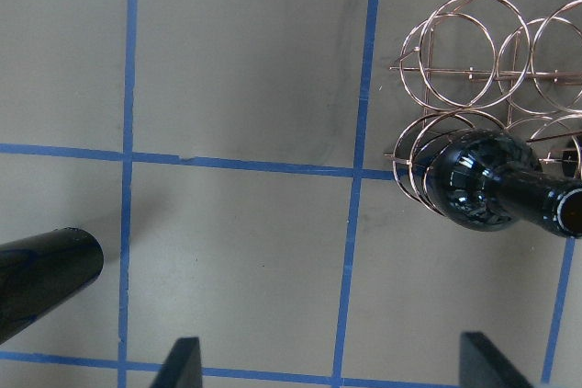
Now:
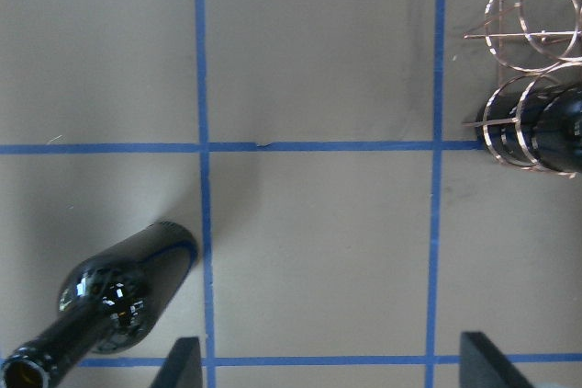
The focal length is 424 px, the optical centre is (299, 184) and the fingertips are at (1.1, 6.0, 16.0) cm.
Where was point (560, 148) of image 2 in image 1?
[438, 196]
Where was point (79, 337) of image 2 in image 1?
out of view
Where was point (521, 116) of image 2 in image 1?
[414, 158]
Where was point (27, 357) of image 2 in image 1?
out of view
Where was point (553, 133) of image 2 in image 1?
[433, 181]
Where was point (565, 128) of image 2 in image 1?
[441, 177]
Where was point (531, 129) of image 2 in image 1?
[421, 172]
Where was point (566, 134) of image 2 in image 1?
[442, 183]
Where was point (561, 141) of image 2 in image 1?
[438, 188]
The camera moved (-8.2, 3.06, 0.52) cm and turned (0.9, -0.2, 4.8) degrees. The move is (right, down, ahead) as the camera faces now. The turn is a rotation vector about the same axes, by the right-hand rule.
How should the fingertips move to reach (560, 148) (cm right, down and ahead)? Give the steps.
Same point in image 1: (438, 196)
Lens distortion: small
Without the rotation = (438, 196) rotated by (-0.9, 0.2, -4.8) degrees = (440, 191)
Parallax in x = 440 - 560 = -120 px
Pixels from centre = 440 - 299 = 141 px
Depth = (focal length * move right - pixels from centre * move ahead) / parallax = (424 * (-8.2) - 141 * 0.52) / (-120) = (-3476.8 - 73.32) / (-120) = -3550.12 / (-120) = 29.6 cm
Right of the camera = (x - centre x) * depth / focal length = (560 - 299) * 29.6 / 424 = 18.2 cm
Down from the camera = (y - centre y) * depth / focal length = (148 - 184) * 29.6 / 424 = -2.5 cm
Offset = (right, down, depth) - fingertips = (18.2, -2.5, 29.6) - (1.1, 6.0, 16.0) = (17.1, -8.5, 13.6) cm
Would the fingertips close on that exact spot? no
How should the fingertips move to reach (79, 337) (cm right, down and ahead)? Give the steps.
Same point in image 1: out of view, so can't triangulate
Depth ≈ 24.4 cm
Right of the camera = (x - centre x) * depth / focal length = (79 - 299) * 24.4 / 424 = -12.7 cm
Down from the camera = (y - centre y) * depth / focal length = (337 - 184) * 24.4 / 424 = 8.8 cm
Offset = (right, down, depth) - fingertips = (-12.7, 8.8, 24.4) - (1.1, 6.0, 16.0) = (-13.8, 2.8, 8.4) cm
Would the fingertips close on that exact spot? no
